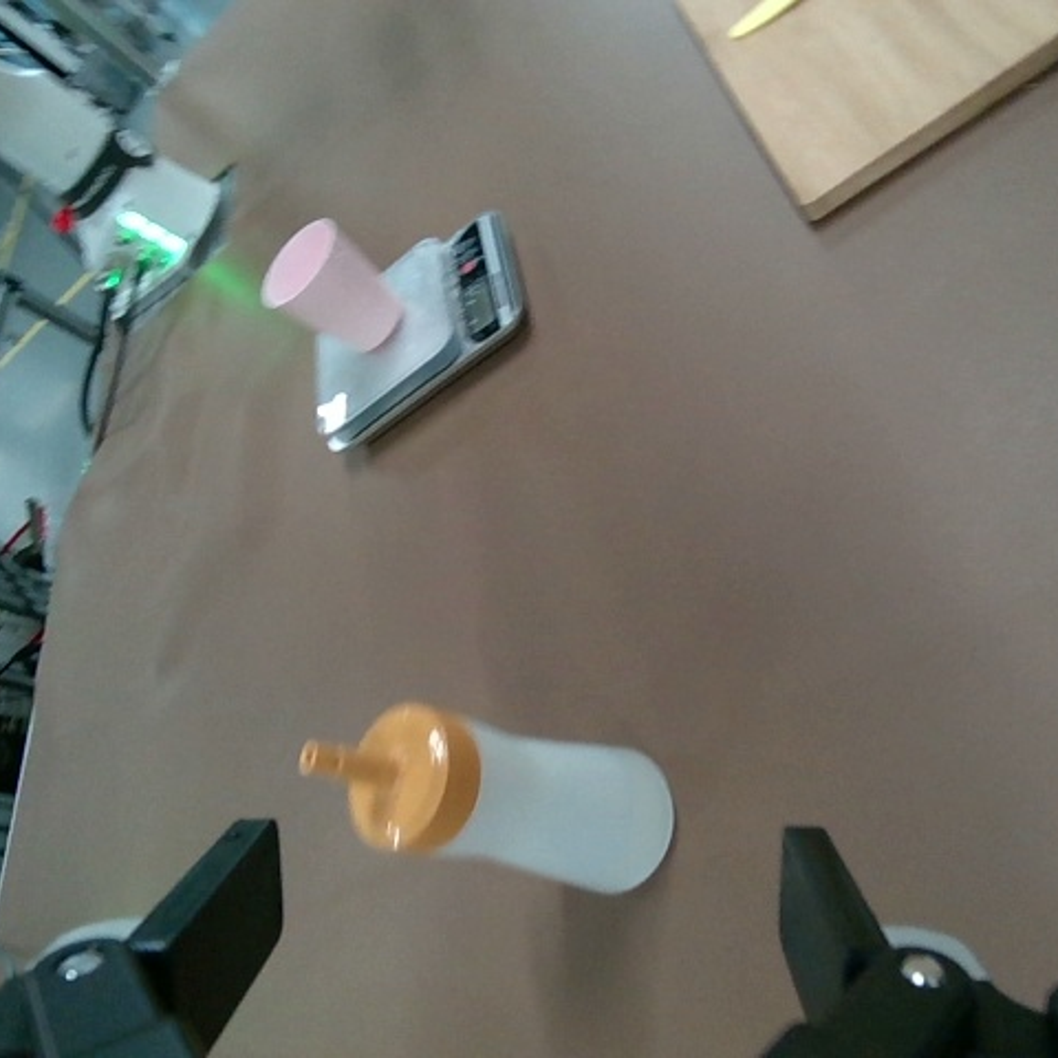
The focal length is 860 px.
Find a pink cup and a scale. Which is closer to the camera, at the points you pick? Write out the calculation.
Pink cup: at (320, 281), depth ≈ 61.4 cm
Scale: at (459, 287), depth ≈ 68.0 cm
Compare the depths: 61.4 < 68.0
Closer to the camera: pink cup
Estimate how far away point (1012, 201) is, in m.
0.449
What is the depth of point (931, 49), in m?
0.504
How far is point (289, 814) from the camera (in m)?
0.580
